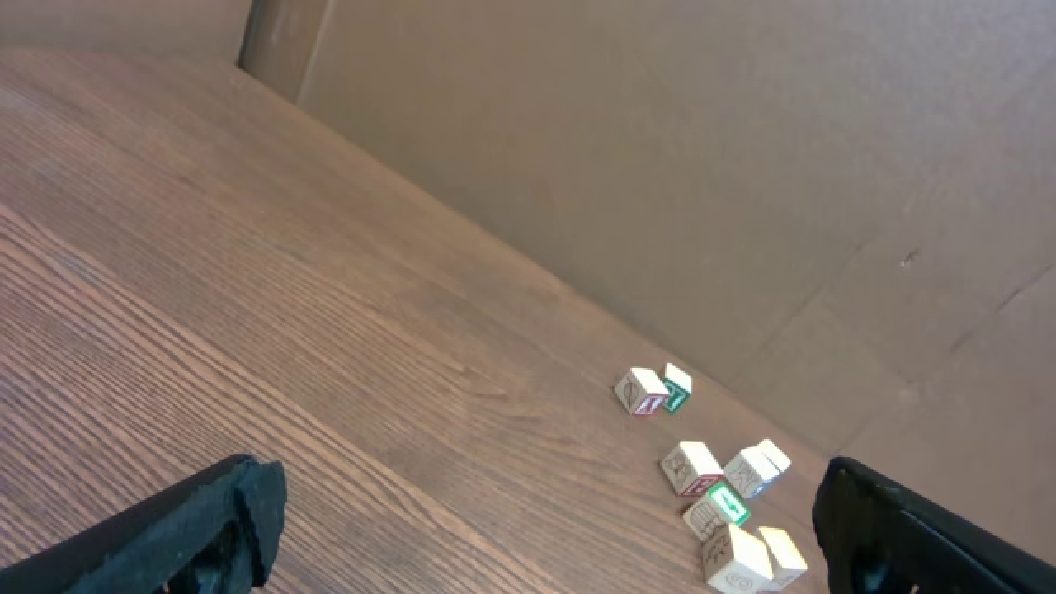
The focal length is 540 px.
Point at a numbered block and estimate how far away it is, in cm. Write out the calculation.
Pixel: (639, 390)
Opposite edges: (627, 375), (656, 409)
Size in pixels = √((656 - 627)² + (409 - 375)²) = 45 px
Physical size ≈ 4.0 cm
Depth = focal length × physical size / size in pixels = 540 × 4.0 / 45 = 48.0 cm
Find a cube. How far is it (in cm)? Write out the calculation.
Pixel: (690, 467)
Opposite edges: (671, 483), (710, 454)
Size in pixels = √((710 - 671)² + (483 - 454)²) = 49 px
Physical size ≈ 3.8 cm
Depth = focal length × physical size / size in pixels = 540 × 3.8 / 49 = 41.9 cm
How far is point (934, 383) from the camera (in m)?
0.56
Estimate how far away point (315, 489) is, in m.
0.27
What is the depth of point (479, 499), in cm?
31.5
